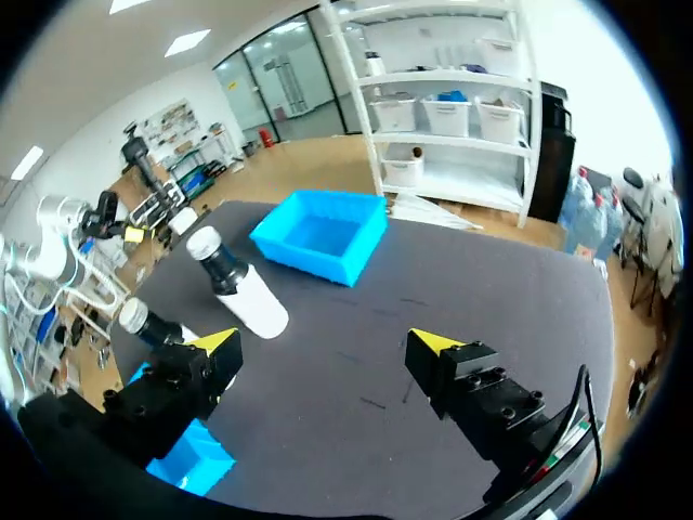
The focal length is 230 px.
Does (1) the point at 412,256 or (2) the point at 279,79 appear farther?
(2) the point at 279,79

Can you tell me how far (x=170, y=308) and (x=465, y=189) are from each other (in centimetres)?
165.5

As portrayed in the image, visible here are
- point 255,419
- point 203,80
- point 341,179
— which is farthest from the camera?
point 203,80

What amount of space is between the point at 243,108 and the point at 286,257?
5.007m

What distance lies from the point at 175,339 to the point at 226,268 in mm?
115

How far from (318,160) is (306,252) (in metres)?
2.806

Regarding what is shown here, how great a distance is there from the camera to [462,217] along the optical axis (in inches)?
51.83

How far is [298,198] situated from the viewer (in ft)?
1.715

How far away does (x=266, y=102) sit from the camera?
3657 mm

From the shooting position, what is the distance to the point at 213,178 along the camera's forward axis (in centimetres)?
373.2

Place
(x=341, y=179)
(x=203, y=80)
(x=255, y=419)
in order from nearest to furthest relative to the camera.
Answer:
(x=255, y=419)
(x=341, y=179)
(x=203, y=80)

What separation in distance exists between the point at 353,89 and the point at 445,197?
36.24 inches

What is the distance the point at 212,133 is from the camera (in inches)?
147.38

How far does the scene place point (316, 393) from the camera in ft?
0.873

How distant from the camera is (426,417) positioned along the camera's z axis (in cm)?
20.5

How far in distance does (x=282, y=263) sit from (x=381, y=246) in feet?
0.677

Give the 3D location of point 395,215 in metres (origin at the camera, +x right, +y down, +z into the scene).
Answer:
(0.392, -0.247, 1.411)

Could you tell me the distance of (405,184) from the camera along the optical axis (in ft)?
4.919

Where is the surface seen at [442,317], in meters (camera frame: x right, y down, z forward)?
(0.155, 0.092, 0.293)

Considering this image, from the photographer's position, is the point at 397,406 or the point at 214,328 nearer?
the point at 397,406

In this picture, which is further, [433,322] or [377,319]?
[377,319]

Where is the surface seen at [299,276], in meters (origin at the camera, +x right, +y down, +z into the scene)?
(-0.066, 0.044, 0.433)

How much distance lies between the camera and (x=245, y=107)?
3.874 meters
